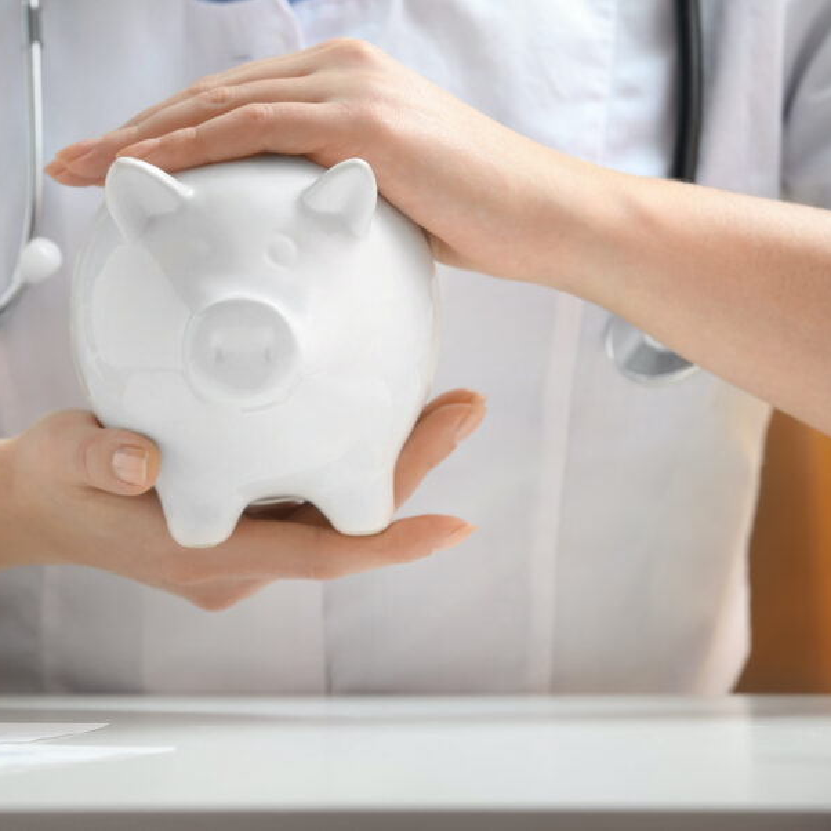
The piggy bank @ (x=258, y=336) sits 64.6 cm from the camera.
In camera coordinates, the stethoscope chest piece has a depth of 86.4 cm.
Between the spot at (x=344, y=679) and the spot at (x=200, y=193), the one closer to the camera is the spot at (x=200, y=193).
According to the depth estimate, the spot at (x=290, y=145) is 69.3 cm from the camera.
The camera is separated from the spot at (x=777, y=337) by 76.3 cm.
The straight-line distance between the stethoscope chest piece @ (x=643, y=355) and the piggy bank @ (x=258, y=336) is 28.2 cm.
